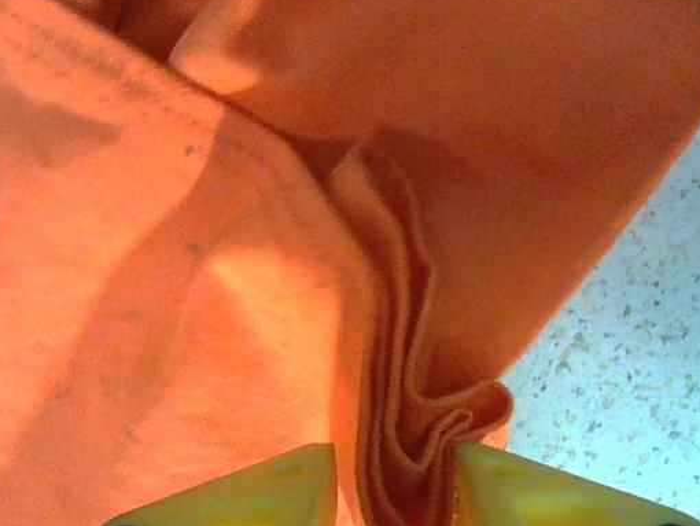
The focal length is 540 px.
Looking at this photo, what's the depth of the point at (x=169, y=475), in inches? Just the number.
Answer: 5.8
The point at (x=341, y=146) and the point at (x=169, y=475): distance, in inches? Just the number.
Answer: 3.9
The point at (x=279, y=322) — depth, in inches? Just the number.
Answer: 5.4
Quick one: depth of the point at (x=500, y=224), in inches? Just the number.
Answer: 5.2
